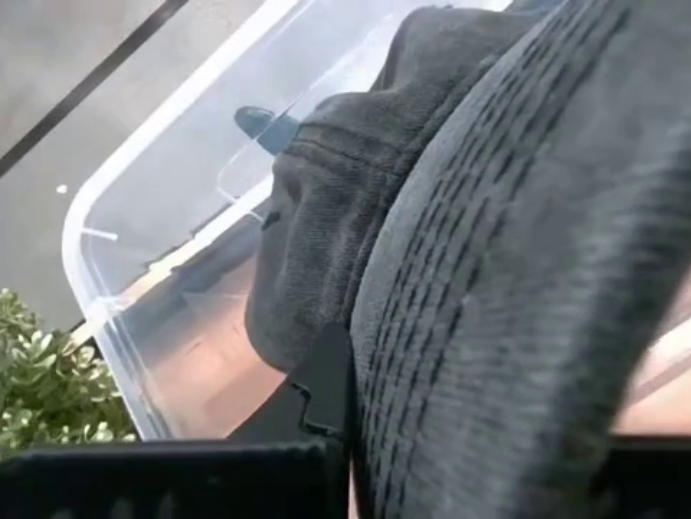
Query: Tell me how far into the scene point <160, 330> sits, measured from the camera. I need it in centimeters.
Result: 20.1 cm, roughly.
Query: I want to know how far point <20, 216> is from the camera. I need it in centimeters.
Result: 162.1 cm, roughly.
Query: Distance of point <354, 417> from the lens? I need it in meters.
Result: Maybe 0.078 m.
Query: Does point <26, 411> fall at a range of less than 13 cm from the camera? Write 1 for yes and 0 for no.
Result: 0
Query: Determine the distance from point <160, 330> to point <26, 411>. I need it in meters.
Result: It comes to 0.063 m.
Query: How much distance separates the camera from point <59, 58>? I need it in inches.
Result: About 65.5 in.
